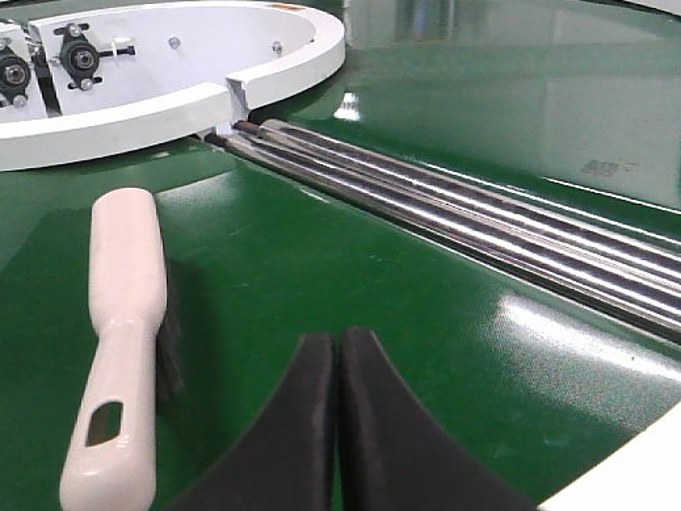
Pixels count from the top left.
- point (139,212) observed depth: 0.386 m
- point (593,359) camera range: 0.336 m
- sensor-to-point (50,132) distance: 0.572 m
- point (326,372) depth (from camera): 0.102 m
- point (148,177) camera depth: 0.565 m
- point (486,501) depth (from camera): 0.069 m
